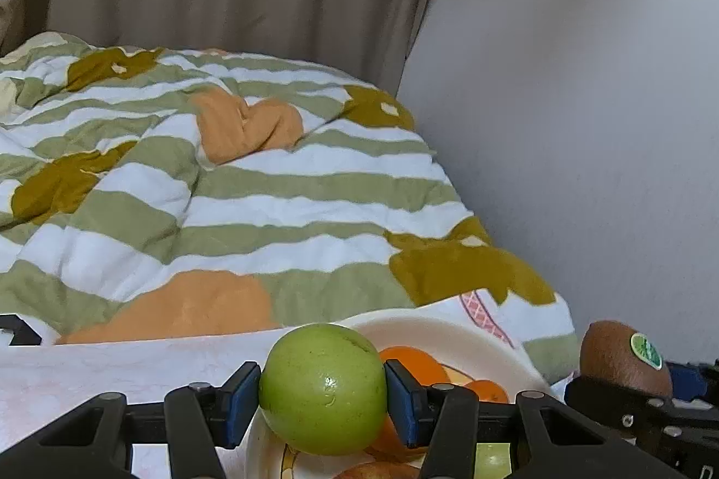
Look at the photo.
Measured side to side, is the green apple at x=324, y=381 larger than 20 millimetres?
Yes

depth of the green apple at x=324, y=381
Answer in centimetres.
13.0

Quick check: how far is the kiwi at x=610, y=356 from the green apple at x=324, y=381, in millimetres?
130

